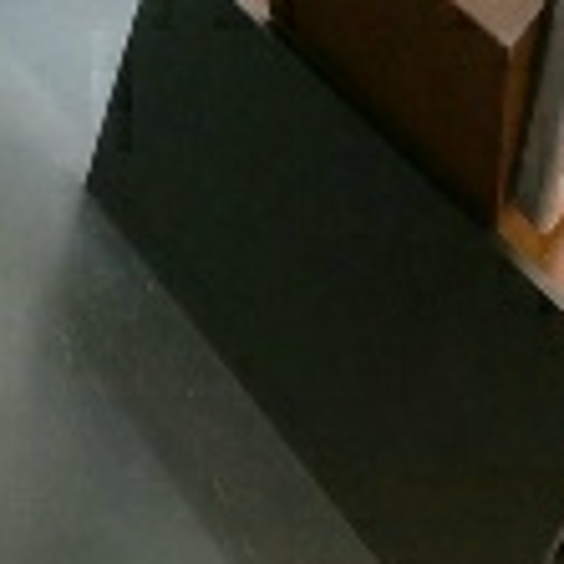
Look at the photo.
What's the spatial distance between pixel (180, 403) and pixel (27, 358), in centimeters?
2.7 cm.
Range to pixel (434, 322), in centimeters?
13.5 cm.
depth check: pixel (27, 358) vs pixel (546, 160), which is farther
Pixel (27, 358).
Which of pixel (144, 348) and pixel (546, 165) is at the greater distance from the camera?
Pixel (144, 348).
Pixel (180, 403) — depth, in centimeters?
15.0 cm.
what is distance of pixel (246, 276) to the camera
(Unit: centimeters)
16.2 cm.
